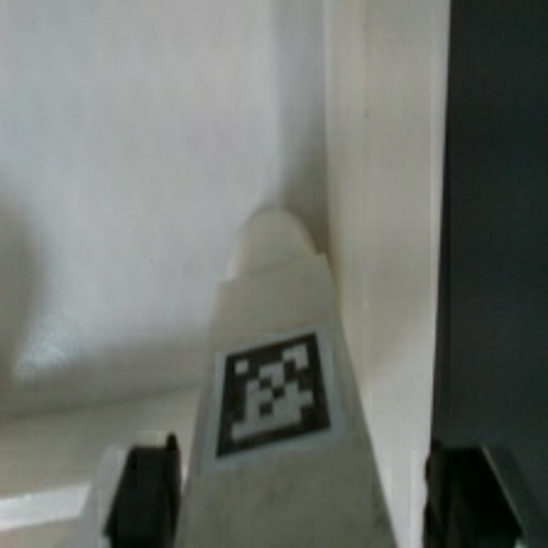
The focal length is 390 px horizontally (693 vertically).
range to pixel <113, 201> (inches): 5.0
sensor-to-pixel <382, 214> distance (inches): 4.1
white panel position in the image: <123, 196>
